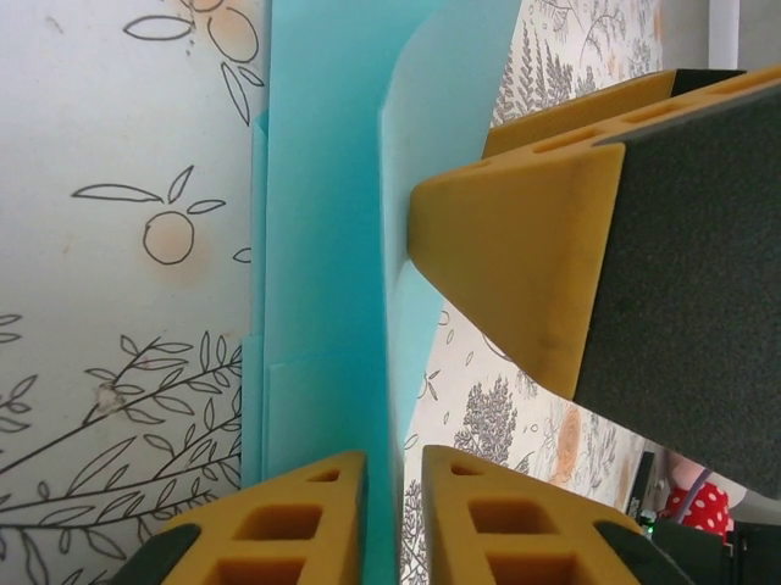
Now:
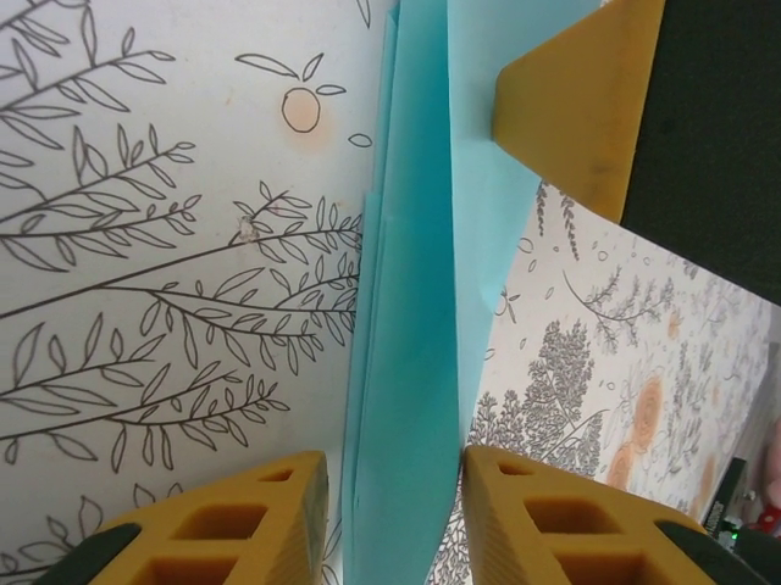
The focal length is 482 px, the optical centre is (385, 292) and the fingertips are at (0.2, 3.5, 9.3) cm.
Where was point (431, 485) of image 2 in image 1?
out of view
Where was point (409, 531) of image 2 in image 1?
out of view
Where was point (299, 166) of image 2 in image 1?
[172, 304]
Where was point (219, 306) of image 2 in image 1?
[75, 503]
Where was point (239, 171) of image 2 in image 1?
[90, 331]
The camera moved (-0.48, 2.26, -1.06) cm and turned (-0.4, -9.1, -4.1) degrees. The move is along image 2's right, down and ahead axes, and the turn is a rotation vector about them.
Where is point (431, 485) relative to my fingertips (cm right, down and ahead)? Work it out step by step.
Same point in image 1: out of view, so can't triangulate
Depth ≈ 11.0 cm
Right of the camera = (x - centre x) × depth / focal length = (431 - 385) × 11.0 / 482 = 1.0 cm
Down from the camera = (y - centre y) × depth / focal length = (485 - 292) × 11.0 / 482 = 4.4 cm
Offset = (right, down, depth) - fingertips = (1.0, 4.4, 11.0) - (0.2, 3.5, 9.3) = (0.8, 0.9, 1.7) cm
Is that point where the fingertips would close? maybe
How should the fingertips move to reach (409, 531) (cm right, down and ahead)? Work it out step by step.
Same point in image 1: out of view, so can't triangulate
Depth ≈ 10.8 cm
Right of the camera = (x - centre x) × depth / focal length = (409 - 385) × 10.8 / 482 = 0.5 cm
Down from the camera = (y - centre y) × depth / focal length = (531 - 292) × 10.8 / 482 = 5.4 cm
Offset = (right, down, depth) - fingertips = (0.5, 5.4, 10.8) - (0.2, 3.5, 9.3) = (0.3, 1.9, 1.5) cm
Is that point where the fingertips would close? no
